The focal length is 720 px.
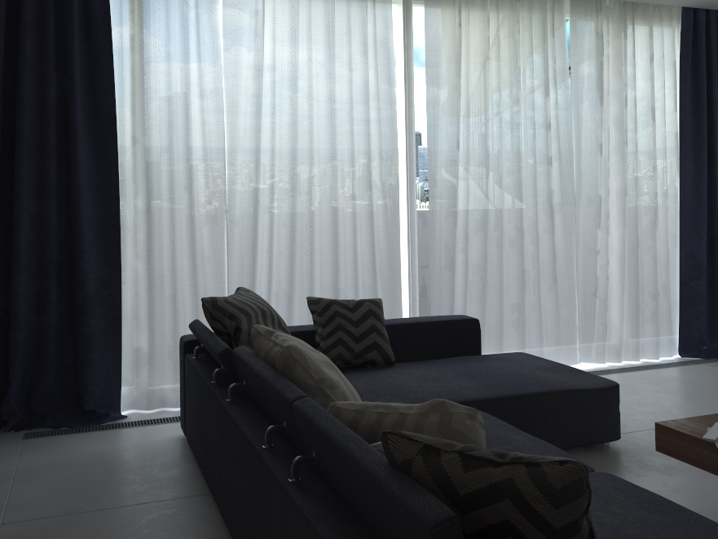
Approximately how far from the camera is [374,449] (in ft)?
5.01

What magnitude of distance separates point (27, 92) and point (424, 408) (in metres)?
2.94

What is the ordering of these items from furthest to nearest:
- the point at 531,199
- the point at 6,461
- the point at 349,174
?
the point at 531,199 > the point at 349,174 > the point at 6,461

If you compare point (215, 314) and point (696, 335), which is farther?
point (696, 335)

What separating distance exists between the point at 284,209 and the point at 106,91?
1.21m

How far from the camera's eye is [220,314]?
311 centimetres

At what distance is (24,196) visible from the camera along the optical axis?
3.68 metres

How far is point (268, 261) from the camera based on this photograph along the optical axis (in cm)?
428

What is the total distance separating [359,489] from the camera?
1523 millimetres

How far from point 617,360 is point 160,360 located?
3114mm

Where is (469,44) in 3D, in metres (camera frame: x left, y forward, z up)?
(-0.72, 4.60, 1.46)

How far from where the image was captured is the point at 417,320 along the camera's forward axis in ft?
13.0

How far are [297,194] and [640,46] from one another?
2785 mm

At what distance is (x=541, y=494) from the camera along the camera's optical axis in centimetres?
122

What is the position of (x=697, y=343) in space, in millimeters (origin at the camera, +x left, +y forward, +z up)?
(-2473, 5427, -534)

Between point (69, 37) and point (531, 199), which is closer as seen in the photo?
point (69, 37)

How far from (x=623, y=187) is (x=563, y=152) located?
525mm

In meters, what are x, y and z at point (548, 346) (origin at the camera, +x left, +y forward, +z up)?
(-1.29, 5.00, -0.51)

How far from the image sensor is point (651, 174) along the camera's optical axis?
5.17m

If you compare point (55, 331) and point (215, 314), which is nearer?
point (215, 314)

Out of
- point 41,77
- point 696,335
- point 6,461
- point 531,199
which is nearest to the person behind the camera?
point 6,461

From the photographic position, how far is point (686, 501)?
2813 mm

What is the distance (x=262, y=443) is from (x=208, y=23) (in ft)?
9.18
